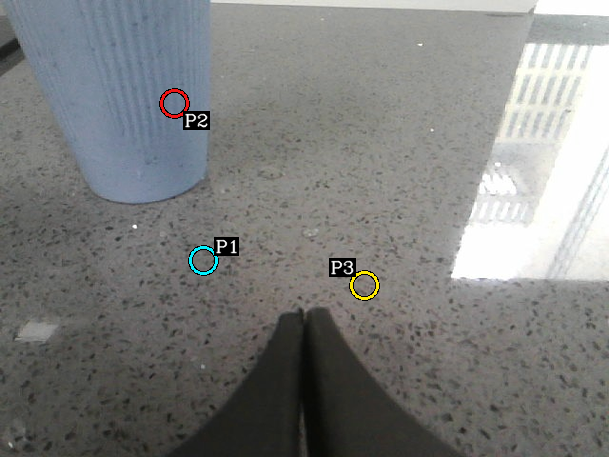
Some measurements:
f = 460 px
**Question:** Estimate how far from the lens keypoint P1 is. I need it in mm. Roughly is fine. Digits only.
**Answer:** 184

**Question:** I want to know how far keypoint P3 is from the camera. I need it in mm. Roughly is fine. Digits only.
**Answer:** 177

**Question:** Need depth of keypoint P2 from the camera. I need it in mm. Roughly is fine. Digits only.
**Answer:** 184

